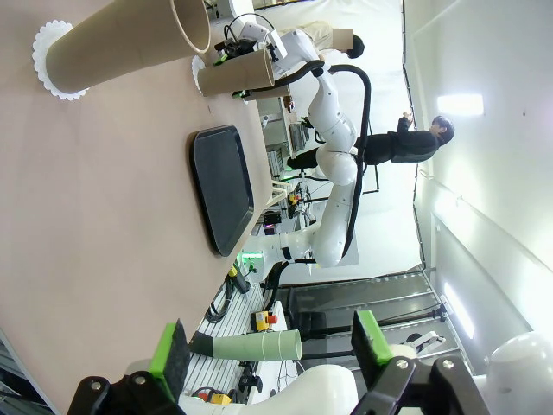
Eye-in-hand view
Question: Please report the distance between the lens and the surface at (430,212). Use cm. Tell me briefly.
Answer: From the viewpoint of this photo, the surface at (430,212) is 333.1cm away.

Question: is the surface at (33,352) more distant from the lens than the surface at (516,296)
Answer: No.

Question: How much farther into the scene does the surface at (246,230) lie than the surface at (456,382)? Use cm. Tell me briefly.
Answer: From the camera, the surface at (246,230) is more distant than the surface at (456,382) by 79.0cm.

